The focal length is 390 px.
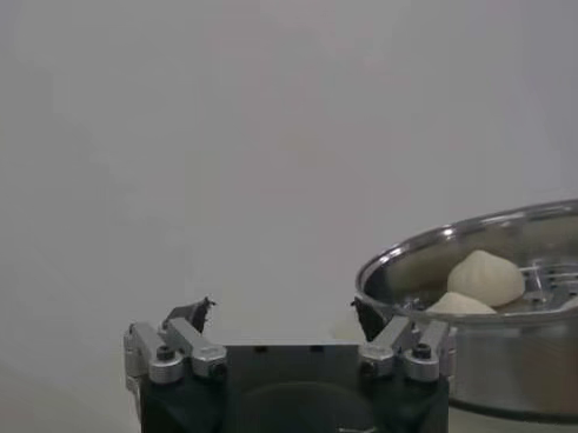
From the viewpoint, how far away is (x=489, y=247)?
1.566 ft

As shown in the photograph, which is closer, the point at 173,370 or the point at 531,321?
the point at 173,370

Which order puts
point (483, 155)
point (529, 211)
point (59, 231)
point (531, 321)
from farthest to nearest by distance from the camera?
1. point (483, 155)
2. point (59, 231)
3. point (529, 211)
4. point (531, 321)

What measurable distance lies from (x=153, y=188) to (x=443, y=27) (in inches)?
20.42

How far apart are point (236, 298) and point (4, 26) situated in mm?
536

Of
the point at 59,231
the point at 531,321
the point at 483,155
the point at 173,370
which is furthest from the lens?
the point at 483,155

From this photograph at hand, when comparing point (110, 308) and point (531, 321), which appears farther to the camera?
point (110, 308)

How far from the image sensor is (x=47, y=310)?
596 mm

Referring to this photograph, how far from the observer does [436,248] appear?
48.0 cm

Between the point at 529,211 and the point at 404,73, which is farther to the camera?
the point at 404,73

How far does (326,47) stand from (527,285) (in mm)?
421

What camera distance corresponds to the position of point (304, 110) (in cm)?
60.5

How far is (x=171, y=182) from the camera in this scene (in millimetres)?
595

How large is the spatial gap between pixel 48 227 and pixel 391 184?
1.806 feet

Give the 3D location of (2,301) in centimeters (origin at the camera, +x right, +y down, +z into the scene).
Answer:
(-45.9, 13.6, 58.4)

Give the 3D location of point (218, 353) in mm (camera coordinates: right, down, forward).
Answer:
(-29, 56, 156)

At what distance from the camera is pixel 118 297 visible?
60.9cm

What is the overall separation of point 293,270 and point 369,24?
1.317 feet

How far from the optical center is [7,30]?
21.01 inches

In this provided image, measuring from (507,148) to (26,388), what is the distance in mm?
896

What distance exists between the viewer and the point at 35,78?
0.55 metres

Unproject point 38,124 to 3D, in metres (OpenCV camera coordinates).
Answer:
(-0.380, -0.140, 0.557)

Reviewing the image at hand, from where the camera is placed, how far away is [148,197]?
1.946 feet
